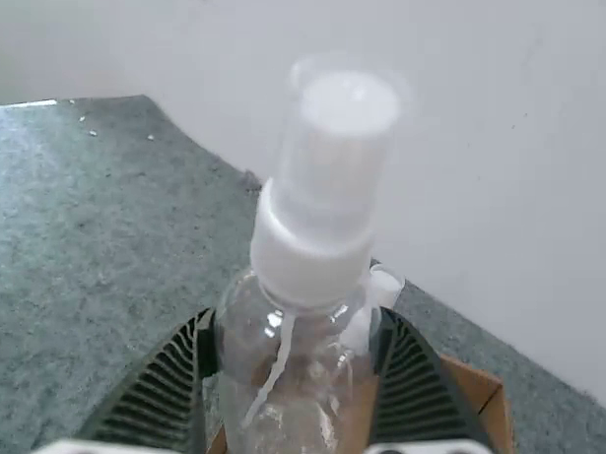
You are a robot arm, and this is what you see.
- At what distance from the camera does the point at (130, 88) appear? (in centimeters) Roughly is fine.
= 65
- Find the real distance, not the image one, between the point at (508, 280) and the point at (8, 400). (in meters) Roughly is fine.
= 0.41
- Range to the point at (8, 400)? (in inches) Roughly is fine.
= 10
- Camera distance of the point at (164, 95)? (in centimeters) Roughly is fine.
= 62
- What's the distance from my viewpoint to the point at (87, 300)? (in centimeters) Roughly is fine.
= 33
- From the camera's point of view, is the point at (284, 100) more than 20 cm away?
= yes
